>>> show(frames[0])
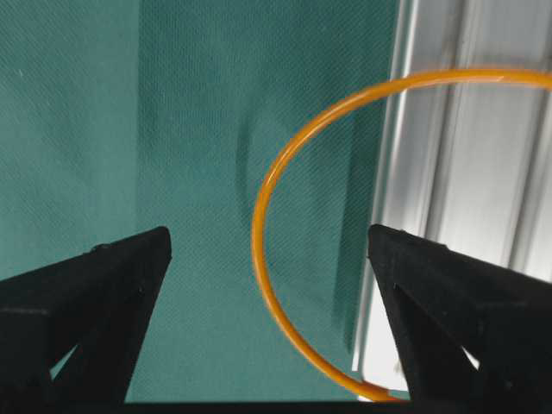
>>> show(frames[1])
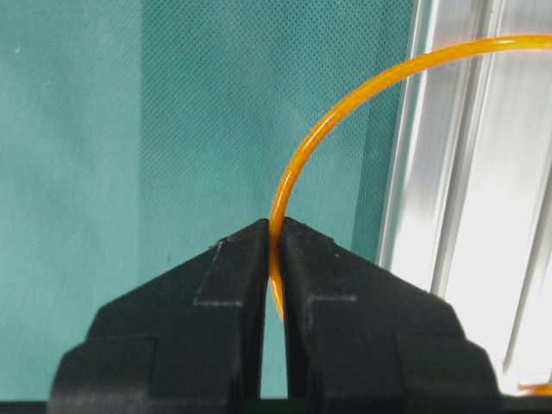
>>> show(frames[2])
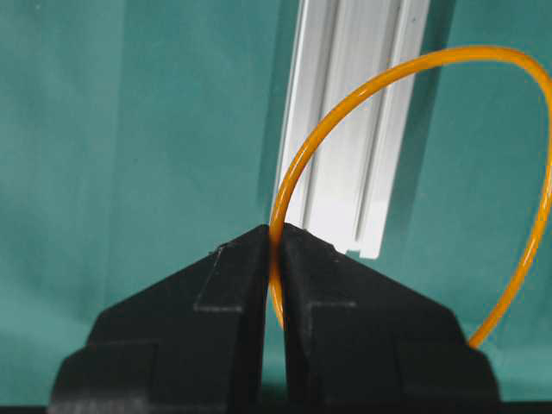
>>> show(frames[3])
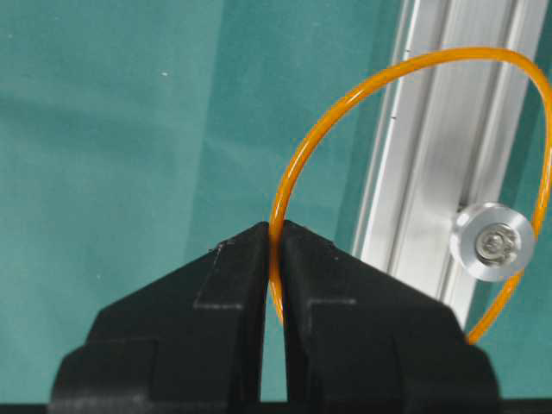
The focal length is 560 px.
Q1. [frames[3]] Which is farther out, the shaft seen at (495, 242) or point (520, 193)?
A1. Point (520, 193).

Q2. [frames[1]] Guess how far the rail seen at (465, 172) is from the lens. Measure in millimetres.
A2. Roughly 183 millimetres from the viewpoint.

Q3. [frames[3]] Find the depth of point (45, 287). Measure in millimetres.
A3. 302 millimetres.

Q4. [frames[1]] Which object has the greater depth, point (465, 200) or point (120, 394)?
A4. It would be point (465, 200).

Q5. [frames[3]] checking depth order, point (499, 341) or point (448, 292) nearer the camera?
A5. point (448, 292)

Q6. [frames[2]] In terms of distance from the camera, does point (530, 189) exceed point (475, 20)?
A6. yep

